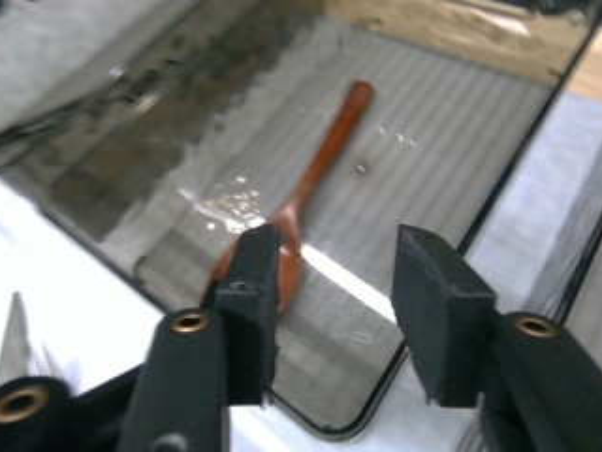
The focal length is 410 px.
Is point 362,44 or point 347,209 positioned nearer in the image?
point 347,209

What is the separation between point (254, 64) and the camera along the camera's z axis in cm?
29.5

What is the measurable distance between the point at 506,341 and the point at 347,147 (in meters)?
0.200

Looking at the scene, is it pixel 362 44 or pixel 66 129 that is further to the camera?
pixel 362 44

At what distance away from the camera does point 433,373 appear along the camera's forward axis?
0.258 feet

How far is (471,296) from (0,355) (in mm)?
245

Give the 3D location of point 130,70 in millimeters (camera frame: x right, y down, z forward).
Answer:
(-85, -77, 202)

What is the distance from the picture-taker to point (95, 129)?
0.196 m

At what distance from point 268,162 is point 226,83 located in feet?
0.191

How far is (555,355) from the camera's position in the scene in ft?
0.200

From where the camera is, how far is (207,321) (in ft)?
0.234

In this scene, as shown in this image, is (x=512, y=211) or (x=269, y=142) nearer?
(x=512, y=211)

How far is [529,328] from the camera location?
0.068 meters

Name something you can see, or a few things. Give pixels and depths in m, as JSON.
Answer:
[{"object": "wooden spoon", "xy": [322, 161], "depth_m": 0.237}]

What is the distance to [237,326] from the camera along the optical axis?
7.5 centimetres

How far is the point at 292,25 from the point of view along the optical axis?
31.1cm

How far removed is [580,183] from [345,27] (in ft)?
0.646

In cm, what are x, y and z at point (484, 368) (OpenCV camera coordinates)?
(3.3, 2.6, 7.4)
